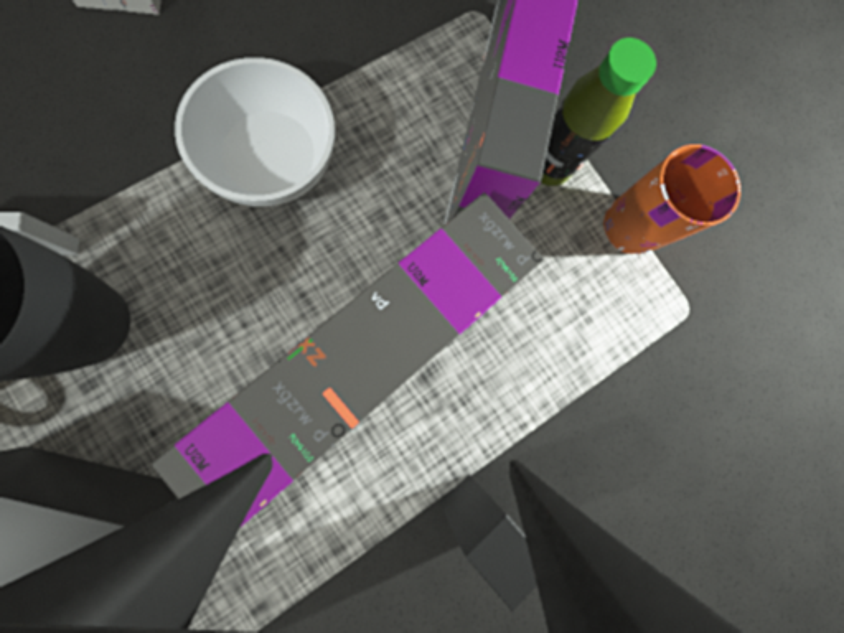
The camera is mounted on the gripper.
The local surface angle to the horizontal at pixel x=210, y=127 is 57°.
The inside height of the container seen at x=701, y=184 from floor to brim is 7.9 cm.
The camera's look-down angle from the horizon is 80°.
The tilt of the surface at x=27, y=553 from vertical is 90°.
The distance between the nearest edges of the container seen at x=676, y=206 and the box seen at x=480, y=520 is 23.3 cm.
